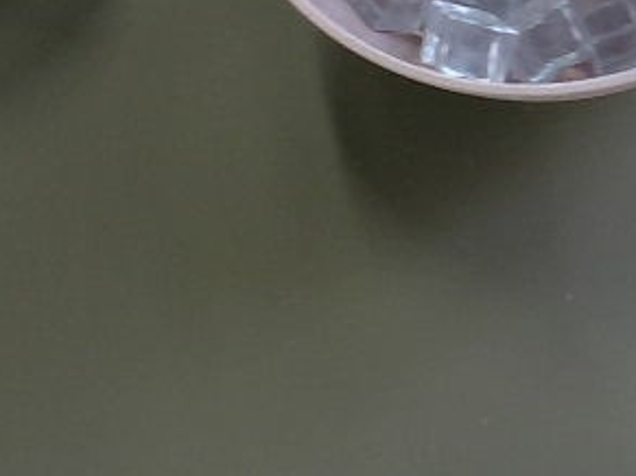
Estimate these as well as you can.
Camera-to-spot at pixel (571, 289) range?
=> 352 mm
Work out how far the spot at pixel (626, 112) is from the camera's viewpoint.
=> 351 mm
How far away does the spot at pixel (368, 435) sit from the point where this was shot?
=> 370 mm
How much distance separates the camera from the spot at pixel (403, 413)?
=> 367 mm
Tell me how far into the scene the spot at pixel (411, 280) sits, measured from the camera.
=> 370 mm
